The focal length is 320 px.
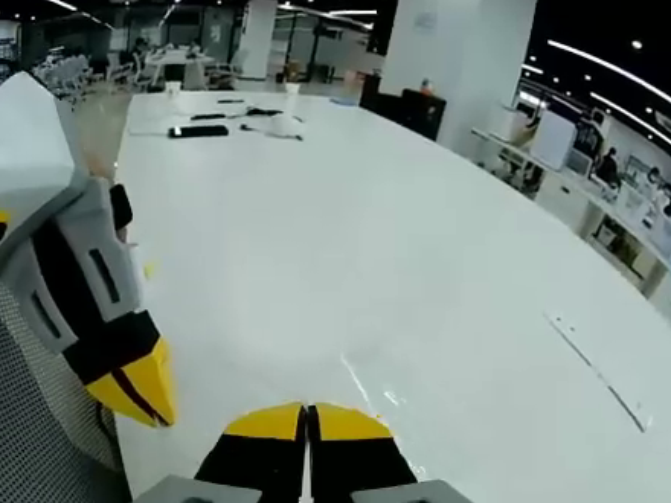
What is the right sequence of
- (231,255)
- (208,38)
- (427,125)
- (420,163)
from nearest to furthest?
(231,255)
(420,163)
(427,125)
(208,38)

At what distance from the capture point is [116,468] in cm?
16.8

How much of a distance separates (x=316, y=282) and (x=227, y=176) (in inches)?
12.73

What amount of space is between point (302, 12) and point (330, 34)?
2.261ft

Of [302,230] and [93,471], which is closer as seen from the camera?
[93,471]

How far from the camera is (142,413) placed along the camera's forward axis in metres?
0.14

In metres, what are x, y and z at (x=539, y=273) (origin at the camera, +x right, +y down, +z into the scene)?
(0.419, 0.047, 0.566)

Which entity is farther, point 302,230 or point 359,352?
point 302,230

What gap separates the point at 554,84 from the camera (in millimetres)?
3828

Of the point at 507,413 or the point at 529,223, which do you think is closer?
the point at 507,413

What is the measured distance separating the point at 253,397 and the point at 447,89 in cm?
265.3

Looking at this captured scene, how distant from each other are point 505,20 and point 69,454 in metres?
3.21

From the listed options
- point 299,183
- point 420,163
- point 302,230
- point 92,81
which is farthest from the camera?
point 92,81

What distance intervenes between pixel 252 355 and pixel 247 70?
6090mm

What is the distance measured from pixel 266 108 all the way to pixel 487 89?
206.8cm

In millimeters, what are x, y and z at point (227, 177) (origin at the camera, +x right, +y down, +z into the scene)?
(-204, -141, 580)

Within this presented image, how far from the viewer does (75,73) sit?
297.1cm

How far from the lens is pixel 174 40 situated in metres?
4.41

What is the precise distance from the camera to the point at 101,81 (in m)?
3.63

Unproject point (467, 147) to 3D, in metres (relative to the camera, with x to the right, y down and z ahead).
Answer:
(1.126, -0.866, 2.459)

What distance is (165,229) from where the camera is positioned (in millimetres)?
411

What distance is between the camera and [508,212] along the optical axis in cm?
80.7

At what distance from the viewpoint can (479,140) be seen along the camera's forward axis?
2.46 metres
